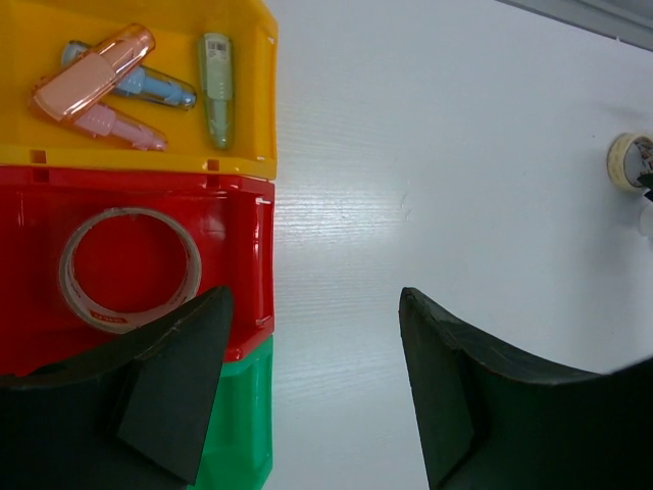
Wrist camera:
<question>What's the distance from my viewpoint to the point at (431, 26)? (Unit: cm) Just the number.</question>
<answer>39</answer>
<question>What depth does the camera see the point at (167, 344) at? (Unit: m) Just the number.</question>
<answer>0.09</answer>
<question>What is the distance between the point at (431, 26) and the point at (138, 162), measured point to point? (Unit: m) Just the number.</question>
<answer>0.32</answer>
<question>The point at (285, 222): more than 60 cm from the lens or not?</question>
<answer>no</answer>
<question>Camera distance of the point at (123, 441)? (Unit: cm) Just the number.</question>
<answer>7</answer>
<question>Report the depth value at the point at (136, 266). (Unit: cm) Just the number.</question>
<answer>29</answer>
